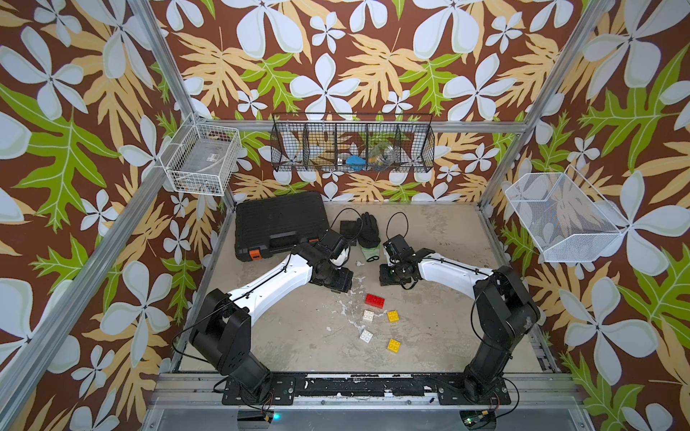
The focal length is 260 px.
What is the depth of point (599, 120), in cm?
69.2
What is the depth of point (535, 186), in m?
0.942
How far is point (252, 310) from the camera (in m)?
0.457
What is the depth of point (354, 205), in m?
1.223
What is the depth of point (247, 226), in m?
1.057
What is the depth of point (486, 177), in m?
1.158
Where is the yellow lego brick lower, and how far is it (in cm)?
(394, 346), 82.0 cm
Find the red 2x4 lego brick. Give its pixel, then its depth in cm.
(373, 300), 91.1 cm
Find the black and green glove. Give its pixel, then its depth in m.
(367, 223), 1.132 m
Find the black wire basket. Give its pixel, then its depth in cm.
(311, 142), 98.8 cm
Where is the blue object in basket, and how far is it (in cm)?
(355, 162), 95.5 cm
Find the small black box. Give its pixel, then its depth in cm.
(346, 229), 106.1 cm
